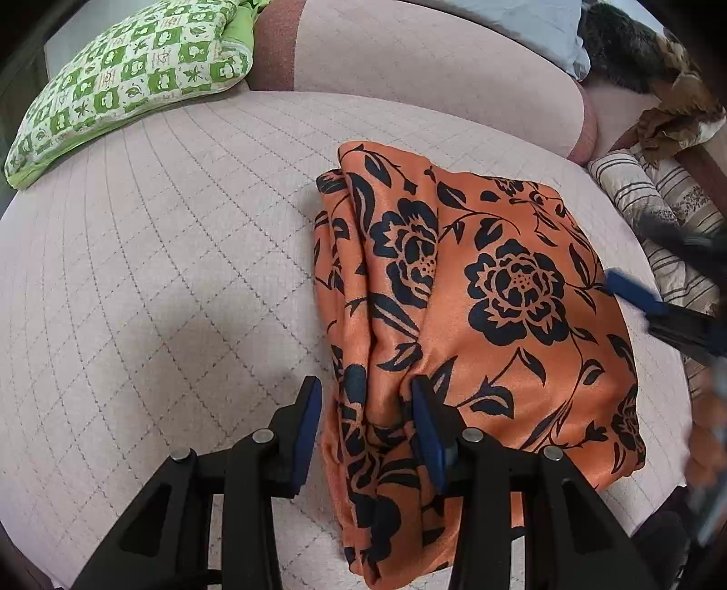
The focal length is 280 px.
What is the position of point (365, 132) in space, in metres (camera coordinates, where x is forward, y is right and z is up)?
(0.314, 0.002, 0.231)

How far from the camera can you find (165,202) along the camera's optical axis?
0.198m

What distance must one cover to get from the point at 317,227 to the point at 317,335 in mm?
73

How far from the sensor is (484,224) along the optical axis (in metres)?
0.162

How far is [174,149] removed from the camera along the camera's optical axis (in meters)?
0.238

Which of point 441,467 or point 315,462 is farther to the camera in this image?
point 315,462

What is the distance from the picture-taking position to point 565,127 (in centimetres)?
42.3

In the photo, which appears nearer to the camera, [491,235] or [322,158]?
[491,235]

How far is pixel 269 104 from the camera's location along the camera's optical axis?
31.9 cm

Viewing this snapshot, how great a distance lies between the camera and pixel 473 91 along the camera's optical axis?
39.1 centimetres

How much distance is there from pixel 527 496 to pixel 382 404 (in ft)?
0.223

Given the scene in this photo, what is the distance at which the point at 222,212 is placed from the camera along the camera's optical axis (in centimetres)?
20.2

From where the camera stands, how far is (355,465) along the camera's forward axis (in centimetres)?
10.2

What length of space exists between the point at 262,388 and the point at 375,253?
0.312ft

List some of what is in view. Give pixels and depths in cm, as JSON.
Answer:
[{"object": "pale quilted sofa seat", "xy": [159, 272], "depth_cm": 16.6}, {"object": "sofa backrest", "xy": [432, 77], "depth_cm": 37.4}]

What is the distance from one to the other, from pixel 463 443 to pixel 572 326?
0.123 m

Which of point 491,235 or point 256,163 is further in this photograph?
point 256,163

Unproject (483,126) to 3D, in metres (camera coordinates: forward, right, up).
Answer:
(0.430, 0.231, 0.359)
